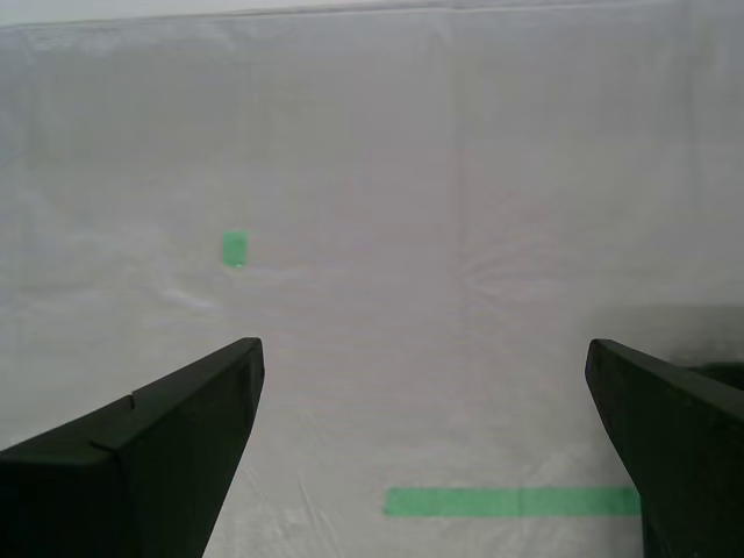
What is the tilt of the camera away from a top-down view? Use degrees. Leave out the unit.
8
